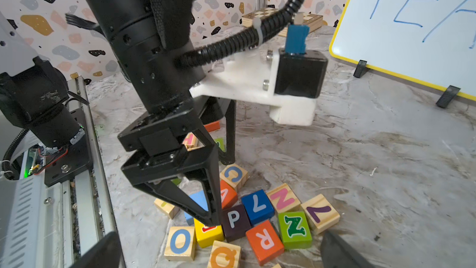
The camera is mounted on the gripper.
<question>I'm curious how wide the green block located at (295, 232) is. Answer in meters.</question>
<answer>0.029 m</answer>
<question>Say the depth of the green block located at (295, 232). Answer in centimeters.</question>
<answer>20.9 cm</answer>
